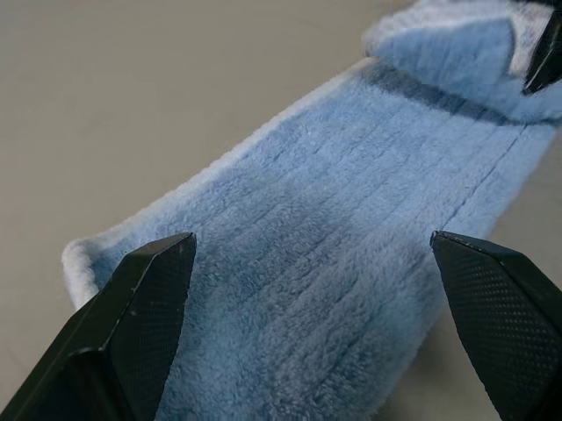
Prompt: Range to the spot at pixel (496, 86)?
Response: 147 mm

Prompt: Give me the range from the camera to the spot at pixel (188, 397).
Response: 87 mm

Prompt: Need the closer of the spot at pixel (125, 403) and the spot at pixel (374, 81) to the camera.
Response: the spot at pixel (125, 403)

Prompt: camera to the spot at pixel (443, 154) distance pls
Response: 147 mm

Prompt: Tell me the distance between the camera and the spot at pixel (157, 166).
Response: 153 mm

Prompt: the depth at the spot at pixel (121, 181)?
Response: 150 mm

